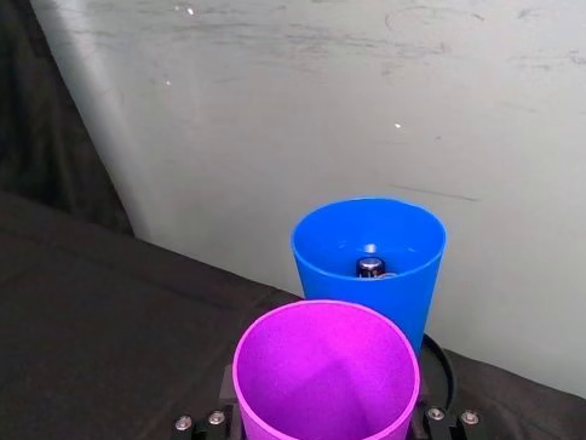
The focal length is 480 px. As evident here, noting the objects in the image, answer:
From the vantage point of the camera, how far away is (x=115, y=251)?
1.710 ft

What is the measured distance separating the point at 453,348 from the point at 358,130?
1.312 feet

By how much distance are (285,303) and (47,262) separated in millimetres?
280

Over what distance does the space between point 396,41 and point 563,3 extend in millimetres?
174

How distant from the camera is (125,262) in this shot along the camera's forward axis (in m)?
0.50

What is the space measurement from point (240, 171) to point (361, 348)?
0.72 meters

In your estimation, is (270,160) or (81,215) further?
(81,215)

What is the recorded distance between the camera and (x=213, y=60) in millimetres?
728

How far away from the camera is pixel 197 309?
42.8 cm

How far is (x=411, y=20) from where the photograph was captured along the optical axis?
0.54 meters

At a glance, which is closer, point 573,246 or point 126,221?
point 573,246

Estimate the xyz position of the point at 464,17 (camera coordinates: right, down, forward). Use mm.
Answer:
(184, -217, 512)

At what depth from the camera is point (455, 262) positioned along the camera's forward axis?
0.69 m

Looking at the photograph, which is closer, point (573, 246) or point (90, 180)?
point (573, 246)

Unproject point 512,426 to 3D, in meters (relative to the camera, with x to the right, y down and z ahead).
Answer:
(0.139, 0.130, 0.299)

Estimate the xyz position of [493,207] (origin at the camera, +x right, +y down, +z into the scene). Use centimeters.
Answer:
(25.6, -1.6, 61.1)

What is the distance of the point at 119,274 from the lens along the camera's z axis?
1.591 ft

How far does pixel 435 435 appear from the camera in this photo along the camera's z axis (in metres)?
0.13

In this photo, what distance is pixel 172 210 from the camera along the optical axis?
1005mm

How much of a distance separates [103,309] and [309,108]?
1.295ft

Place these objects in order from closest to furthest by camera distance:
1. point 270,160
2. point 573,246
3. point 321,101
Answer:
point 573,246 → point 321,101 → point 270,160

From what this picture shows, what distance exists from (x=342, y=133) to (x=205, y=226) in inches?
16.15

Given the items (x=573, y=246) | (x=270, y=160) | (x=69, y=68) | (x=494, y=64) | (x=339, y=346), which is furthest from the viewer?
(x=69, y=68)
